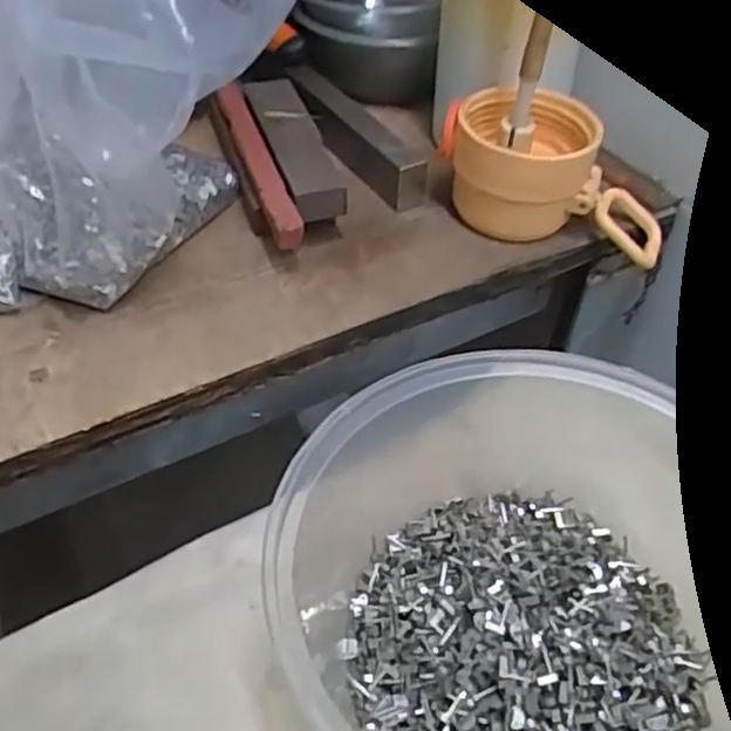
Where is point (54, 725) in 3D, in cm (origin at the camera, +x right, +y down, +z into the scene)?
(-9.4, 10.8, 22.3)

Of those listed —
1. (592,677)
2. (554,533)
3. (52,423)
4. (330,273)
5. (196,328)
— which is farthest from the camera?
(330,273)

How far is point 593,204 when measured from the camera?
33.4 centimetres

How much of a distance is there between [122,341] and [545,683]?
0.655 feet

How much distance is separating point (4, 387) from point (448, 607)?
7.25 inches

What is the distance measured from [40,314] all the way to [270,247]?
102 mm

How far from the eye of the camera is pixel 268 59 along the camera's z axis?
39.8cm

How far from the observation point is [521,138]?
1.091 ft

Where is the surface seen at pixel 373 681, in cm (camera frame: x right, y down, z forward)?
(0.2, 9.7, 22.8)

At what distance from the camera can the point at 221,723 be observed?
0.731ft

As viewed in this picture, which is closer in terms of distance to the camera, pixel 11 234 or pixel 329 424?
pixel 329 424

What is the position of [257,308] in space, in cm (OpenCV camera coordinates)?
(-4.5, -2.4, 31.1)

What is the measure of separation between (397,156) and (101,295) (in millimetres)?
147

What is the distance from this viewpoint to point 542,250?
344 millimetres

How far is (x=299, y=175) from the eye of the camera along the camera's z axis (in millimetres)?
361

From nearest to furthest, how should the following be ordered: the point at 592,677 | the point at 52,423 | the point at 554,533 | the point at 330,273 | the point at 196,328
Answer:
the point at 592,677 → the point at 554,533 → the point at 52,423 → the point at 196,328 → the point at 330,273

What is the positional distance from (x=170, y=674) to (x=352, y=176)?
9.53 inches

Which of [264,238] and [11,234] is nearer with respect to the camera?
[11,234]

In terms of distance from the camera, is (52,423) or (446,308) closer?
(52,423)

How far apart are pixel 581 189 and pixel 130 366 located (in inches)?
8.12

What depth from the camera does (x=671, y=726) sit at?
20.5cm

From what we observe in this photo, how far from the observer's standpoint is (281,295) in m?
0.32

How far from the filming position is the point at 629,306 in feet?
1.31
